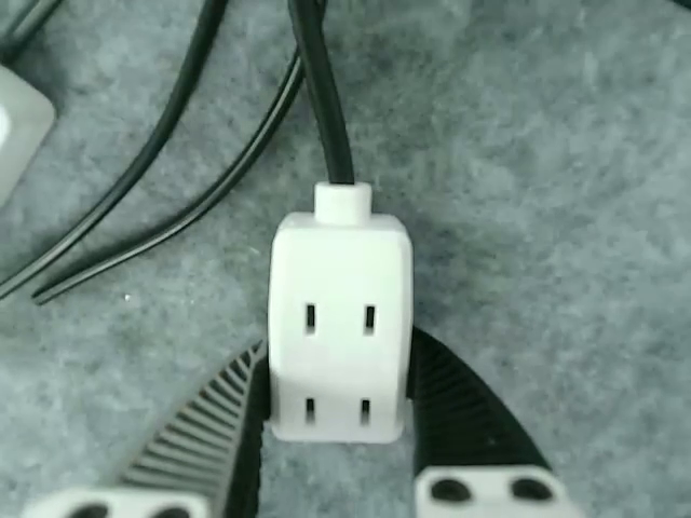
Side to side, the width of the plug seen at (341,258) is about three centimetres.
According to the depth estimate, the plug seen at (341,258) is ten centimetres from the camera.
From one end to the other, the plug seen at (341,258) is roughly six centimetres.
